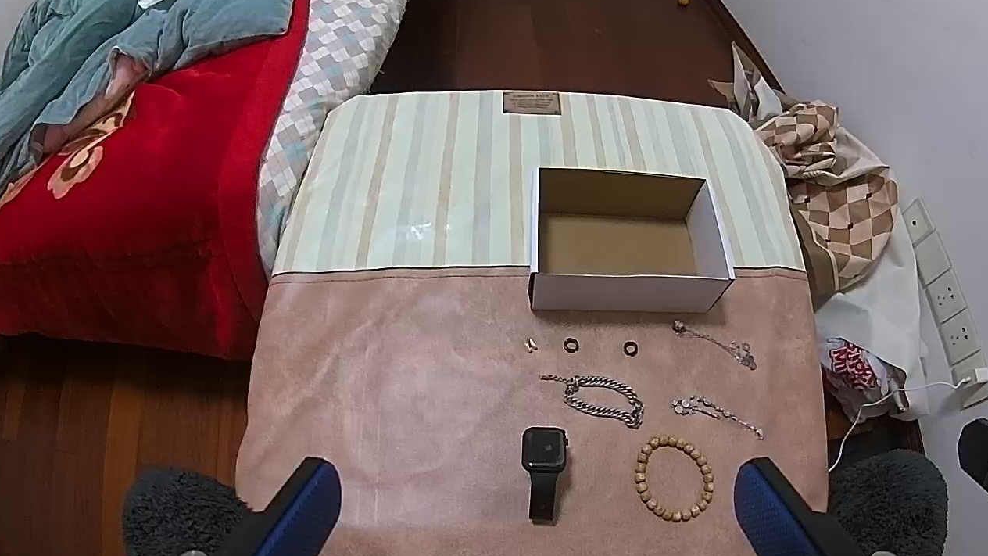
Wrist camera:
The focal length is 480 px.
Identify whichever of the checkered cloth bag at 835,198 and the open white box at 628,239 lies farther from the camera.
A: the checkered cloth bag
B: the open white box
A
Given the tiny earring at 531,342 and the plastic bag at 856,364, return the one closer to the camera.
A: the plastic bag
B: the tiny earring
B
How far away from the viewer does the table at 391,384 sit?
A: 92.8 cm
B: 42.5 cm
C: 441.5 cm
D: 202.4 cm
B
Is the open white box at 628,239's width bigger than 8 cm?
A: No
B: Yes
B
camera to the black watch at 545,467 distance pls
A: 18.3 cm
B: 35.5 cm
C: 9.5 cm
B
